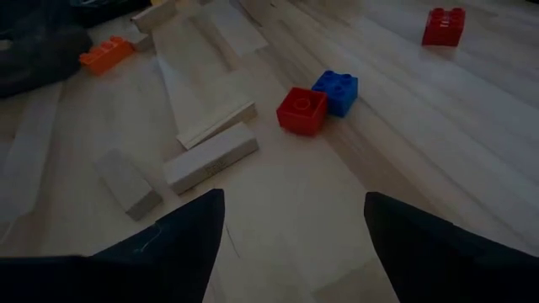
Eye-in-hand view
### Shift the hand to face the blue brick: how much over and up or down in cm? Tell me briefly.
5 centimeters right and 3 centimeters up, roughly.

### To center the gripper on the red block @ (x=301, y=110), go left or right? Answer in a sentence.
It's right for the red block @ (x=301, y=110).

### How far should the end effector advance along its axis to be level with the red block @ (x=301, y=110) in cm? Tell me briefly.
About 12 centimeters, forward only.

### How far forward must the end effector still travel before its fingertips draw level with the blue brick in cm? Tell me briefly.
Close to 14 centimeters.

